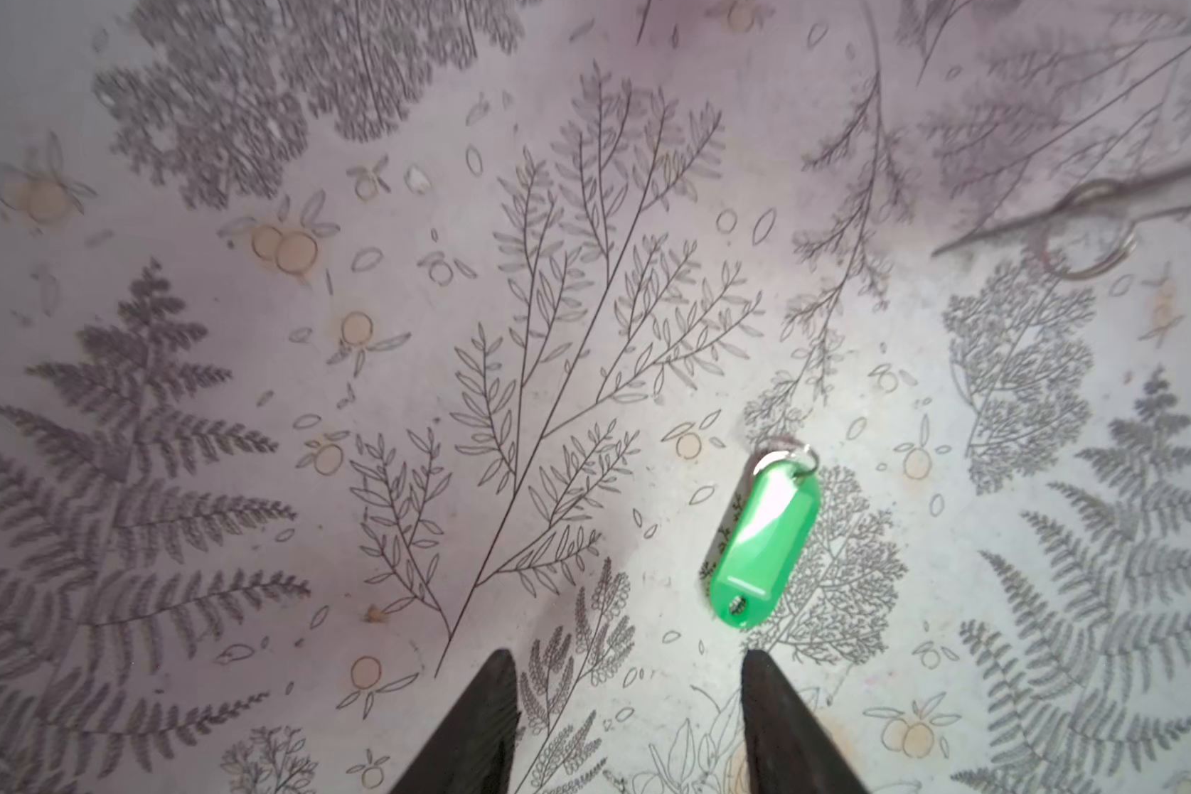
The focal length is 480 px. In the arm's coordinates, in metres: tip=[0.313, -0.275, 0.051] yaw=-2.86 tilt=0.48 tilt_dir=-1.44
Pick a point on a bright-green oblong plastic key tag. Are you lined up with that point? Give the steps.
Bright-green oblong plastic key tag: at (764, 546)
Spot straight below the gripper: (616, 593)
Error right in the image ≈ 0.043 m
Error up in the image ≈ 0.012 m
Image right, in the arm's axes = (cos(yaw), sin(yaw)) = (cos(-2.86), sin(-2.86)) = (-0.961, -0.278)
Image up, in the arm's axes = (-sin(yaw), cos(yaw)) = (0.278, -0.961)
Move = error right × image right + error up × image up = 0.043 × (-0.961, -0.278) + 0.012 × (0.278, -0.961) = (-0.038, -0.023) m
Target = tip + move = (0.313, -0.275) + (-0.038, -0.023) = (0.275, -0.298) m
Distance to move = √((-0.038)² + (-0.023)²) = 0.044 m
Lined up (within 0.02 m)? 0.044 ≥ 0.02, so no
